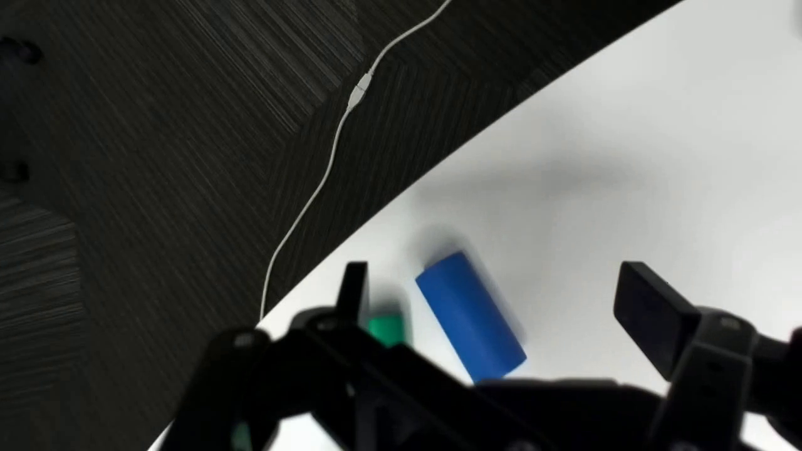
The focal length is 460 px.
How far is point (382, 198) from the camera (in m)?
1.048
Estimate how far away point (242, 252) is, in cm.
112.4
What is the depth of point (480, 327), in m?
0.223
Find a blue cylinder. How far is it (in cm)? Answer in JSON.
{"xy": [483, 339], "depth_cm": 22.2}
